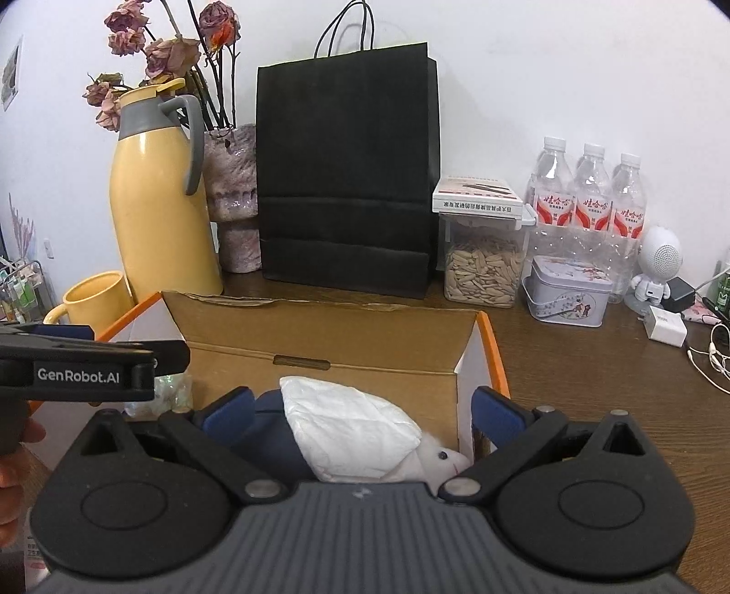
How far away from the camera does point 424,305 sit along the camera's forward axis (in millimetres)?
436

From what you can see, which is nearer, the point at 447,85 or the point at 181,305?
the point at 181,305

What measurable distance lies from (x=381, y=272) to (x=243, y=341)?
8.01 inches

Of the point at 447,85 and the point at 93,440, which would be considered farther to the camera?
the point at 447,85

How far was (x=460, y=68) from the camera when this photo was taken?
0.391m

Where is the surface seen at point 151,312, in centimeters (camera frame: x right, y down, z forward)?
(-22.1, 0.7, 30.5)

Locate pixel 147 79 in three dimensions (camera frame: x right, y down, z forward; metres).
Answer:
(-0.352, -0.367, 0.377)

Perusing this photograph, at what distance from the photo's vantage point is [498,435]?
108mm

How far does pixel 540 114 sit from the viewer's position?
1.263ft

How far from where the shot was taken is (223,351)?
1.116ft

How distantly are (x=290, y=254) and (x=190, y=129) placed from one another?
232 mm

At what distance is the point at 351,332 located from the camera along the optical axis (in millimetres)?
301

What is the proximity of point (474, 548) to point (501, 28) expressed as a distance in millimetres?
558

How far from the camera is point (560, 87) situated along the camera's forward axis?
1.160 feet

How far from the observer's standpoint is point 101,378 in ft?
0.310

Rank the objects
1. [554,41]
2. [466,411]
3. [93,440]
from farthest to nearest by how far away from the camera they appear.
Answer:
[554,41] → [466,411] → [93,440]

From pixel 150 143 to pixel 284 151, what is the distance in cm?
18.5

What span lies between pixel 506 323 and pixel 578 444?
33.2 cm

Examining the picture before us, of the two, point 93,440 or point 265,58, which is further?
point 265,58

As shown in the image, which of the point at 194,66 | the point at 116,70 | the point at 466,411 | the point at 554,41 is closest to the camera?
the point at 466,411

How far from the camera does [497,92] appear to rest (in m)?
0.391

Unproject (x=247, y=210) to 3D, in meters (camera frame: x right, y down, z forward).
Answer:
(-0.177, -0.144, 0.481)

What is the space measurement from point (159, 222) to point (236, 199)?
143mm
